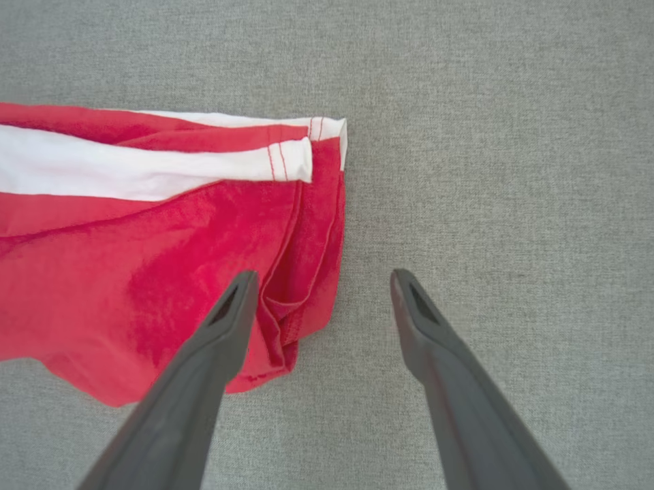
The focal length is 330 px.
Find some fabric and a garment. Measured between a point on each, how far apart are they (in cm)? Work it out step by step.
Fabric: pixel (557, 179), depth ~ 16.1 cm
Garment: pixel (88, 215), depth ~ 14.7 cm
Difference in the image plane ~ 22.1 cm
Depth difference = 16.1 - 14.7 = 1.4 cm
Straight-line distance = sqrt(difference in the image plane**2 + depth difference**2) = sqrt(22.1**2 + 1.4**2) = 22.1 cm
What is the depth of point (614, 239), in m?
0.16
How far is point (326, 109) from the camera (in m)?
0.17
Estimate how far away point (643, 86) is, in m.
0.16
